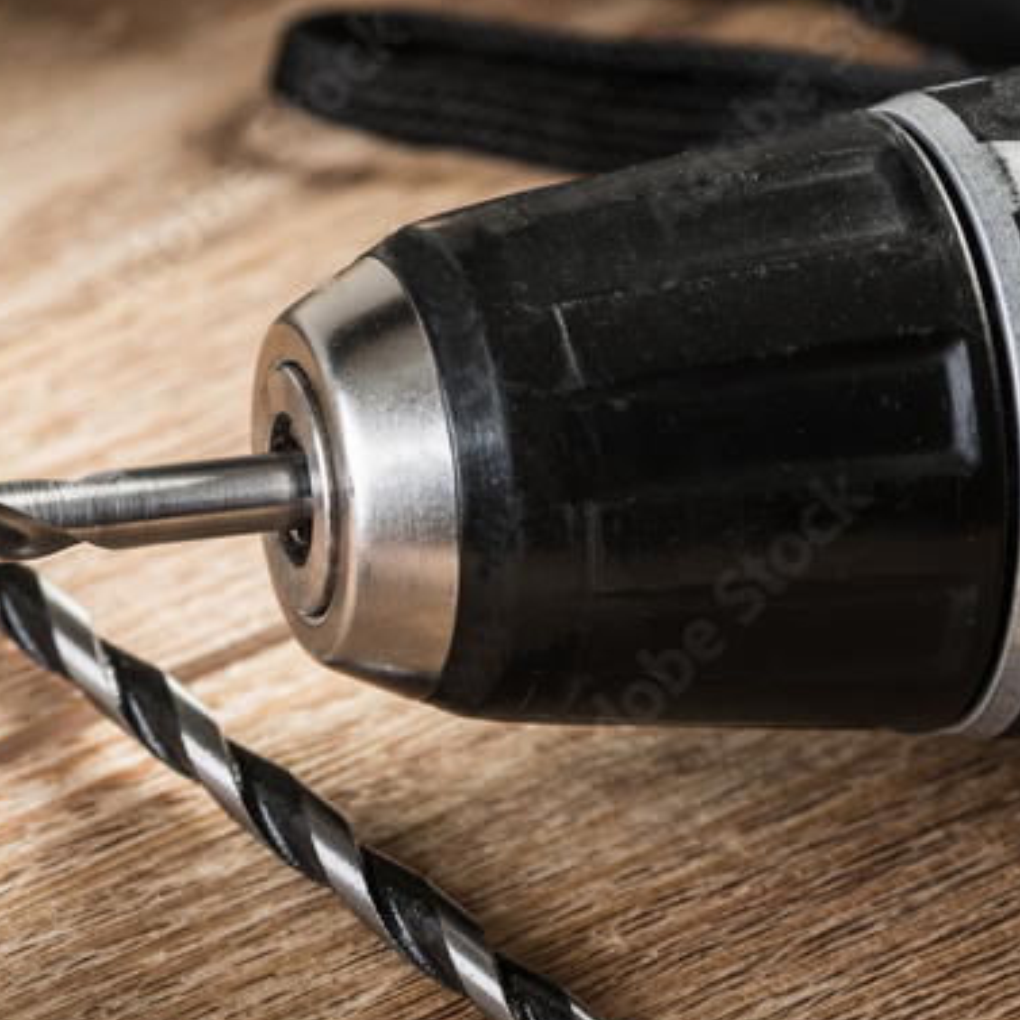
distance from camera to the black strap? Answer in inches. Digits only. 16.2
How far off is the black drill body from whoever took this picture? Answer in inches. Digits only. 12.0
Could you estimate how far the spot at (117, 758) is from the camera? Answer in inches. Digits only. 13.6
